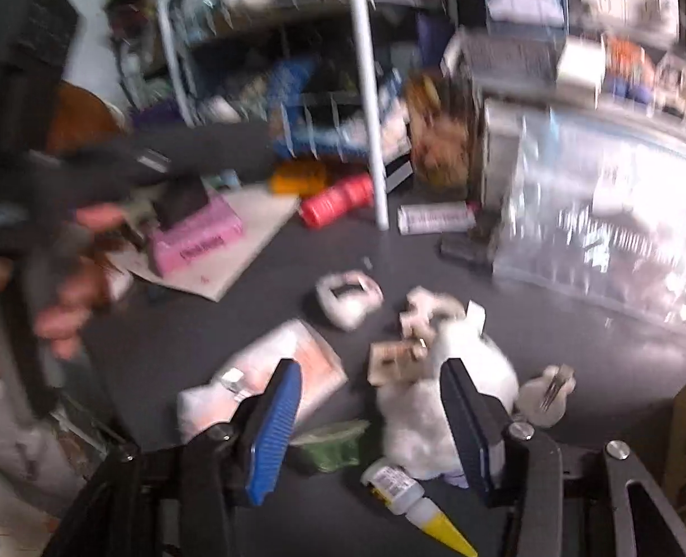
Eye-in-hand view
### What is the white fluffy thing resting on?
a dark tabletop

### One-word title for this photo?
Workbench

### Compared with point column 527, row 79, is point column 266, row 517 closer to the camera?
Yep.

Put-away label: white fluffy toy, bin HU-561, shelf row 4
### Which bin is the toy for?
bin HU-561

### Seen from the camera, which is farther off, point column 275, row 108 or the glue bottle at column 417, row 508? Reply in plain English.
It's point column 275, row 108.

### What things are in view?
A white fluffy toy, a small bottle with a yellow tip, a green dish, a pink box, a red cylinder, a clear plastic bag, wire shelves and black gripper jaws are in view.

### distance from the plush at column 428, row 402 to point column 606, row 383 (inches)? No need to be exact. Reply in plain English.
Around 6in, point to point.

